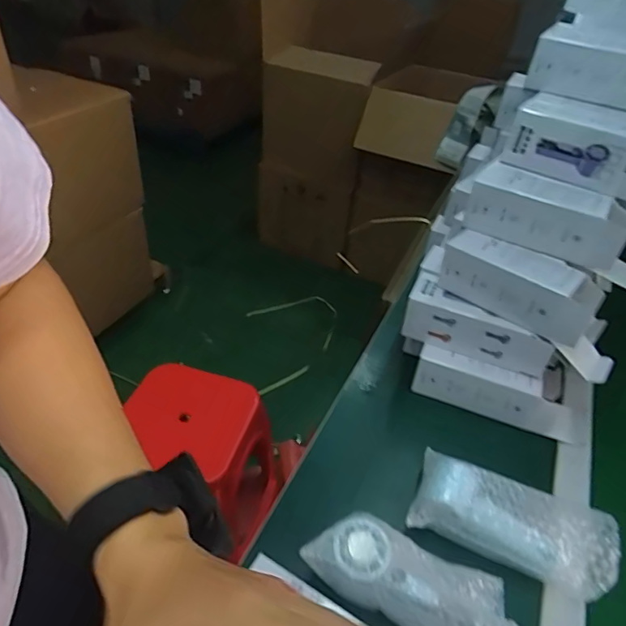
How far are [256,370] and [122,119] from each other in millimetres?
956

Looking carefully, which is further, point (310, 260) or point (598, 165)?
point (310, 260)

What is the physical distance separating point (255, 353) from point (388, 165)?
2.793ft

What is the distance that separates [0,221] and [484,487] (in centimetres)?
50.5

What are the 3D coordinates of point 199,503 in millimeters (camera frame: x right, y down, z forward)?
(-70, 118, 298)

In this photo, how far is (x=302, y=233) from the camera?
2.286 meters

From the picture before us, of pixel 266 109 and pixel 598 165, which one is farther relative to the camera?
pixel 266 109

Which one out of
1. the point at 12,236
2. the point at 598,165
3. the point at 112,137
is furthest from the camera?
the point at 112,137

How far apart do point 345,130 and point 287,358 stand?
0.872 metres

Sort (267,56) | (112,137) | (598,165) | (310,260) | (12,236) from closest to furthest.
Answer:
(12,236), (598,165), (112,137), (267,56), (310,260)

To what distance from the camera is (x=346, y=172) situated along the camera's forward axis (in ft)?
6.265

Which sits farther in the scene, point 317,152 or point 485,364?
point 317,152

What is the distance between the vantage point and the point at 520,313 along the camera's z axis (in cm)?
60.6

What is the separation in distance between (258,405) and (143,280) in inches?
38.77

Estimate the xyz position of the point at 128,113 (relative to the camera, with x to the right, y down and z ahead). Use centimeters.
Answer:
(-58.5, -63.3, 152.9)

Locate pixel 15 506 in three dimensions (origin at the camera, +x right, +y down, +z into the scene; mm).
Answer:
(-240, 156, 390)

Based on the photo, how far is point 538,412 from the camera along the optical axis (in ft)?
2.133

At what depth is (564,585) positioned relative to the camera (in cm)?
48.6

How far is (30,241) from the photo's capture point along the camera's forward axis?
0.245 m

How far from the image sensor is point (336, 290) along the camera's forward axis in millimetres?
2485

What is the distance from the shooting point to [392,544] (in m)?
0.477

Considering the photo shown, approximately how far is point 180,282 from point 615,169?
5.460 feet

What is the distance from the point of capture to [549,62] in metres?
0.699
